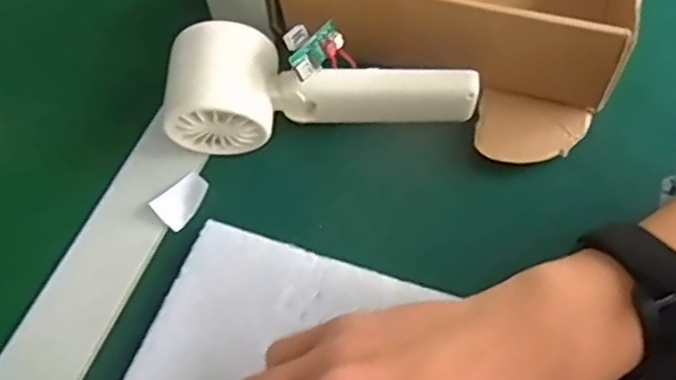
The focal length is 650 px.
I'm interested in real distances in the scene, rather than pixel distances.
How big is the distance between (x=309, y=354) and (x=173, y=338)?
9.6 centimetres

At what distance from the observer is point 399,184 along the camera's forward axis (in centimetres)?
36.0

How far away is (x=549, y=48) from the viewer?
0.331 meters

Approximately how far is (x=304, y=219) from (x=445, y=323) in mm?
133

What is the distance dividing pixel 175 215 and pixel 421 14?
0.552ft

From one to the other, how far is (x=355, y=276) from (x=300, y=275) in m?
0.027

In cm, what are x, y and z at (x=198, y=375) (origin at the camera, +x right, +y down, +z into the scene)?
(-6.1, 8.2, 32.0)

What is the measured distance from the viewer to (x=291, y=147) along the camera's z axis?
369 millimetres

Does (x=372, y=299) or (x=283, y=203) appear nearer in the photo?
(x=372, y=299)

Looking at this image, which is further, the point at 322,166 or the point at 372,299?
the point at 322,166

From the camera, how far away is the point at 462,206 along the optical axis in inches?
14.01

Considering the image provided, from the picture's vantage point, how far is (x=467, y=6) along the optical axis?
0.323 metres

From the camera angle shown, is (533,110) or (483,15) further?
(533,110)

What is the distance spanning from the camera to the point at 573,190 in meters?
0.352

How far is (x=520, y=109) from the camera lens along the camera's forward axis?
36.9 cm

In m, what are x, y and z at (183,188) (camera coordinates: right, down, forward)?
(-0.081, -0.003, 0.367)

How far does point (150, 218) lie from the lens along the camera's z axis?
1.191ft

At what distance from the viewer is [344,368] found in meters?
0.233

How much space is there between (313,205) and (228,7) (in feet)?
0.439

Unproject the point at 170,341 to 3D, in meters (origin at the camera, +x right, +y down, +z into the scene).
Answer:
(-0.074, 0.067, 0.324)
